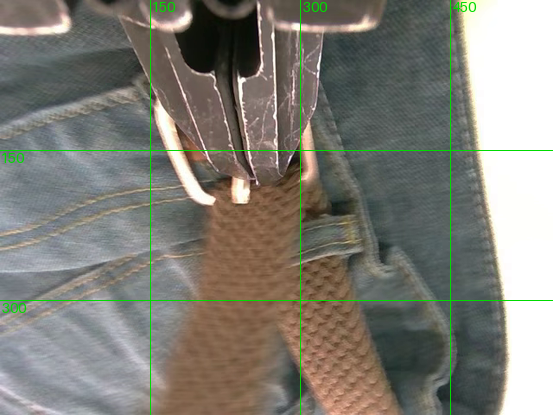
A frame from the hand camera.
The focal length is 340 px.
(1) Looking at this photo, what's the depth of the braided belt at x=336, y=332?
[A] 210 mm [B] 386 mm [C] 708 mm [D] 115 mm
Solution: [D] 115 mm
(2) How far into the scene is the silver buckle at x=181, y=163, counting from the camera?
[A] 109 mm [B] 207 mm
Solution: [A] 109 mm
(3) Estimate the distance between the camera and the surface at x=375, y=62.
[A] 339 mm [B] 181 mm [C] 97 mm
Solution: [C] 97 mm
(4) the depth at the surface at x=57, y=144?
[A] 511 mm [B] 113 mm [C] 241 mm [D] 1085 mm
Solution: [B] 113 mm
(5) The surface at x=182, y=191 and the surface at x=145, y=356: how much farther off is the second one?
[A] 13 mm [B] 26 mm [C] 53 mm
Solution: [C] 53 mm
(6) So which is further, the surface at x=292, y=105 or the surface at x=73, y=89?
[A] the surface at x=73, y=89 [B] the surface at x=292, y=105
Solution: [A] the surface at x=73, y=89
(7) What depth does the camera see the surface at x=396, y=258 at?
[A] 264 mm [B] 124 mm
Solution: [B] 124 mm
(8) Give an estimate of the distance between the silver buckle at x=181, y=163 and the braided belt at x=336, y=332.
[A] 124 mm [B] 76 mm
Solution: [B] 76 mm
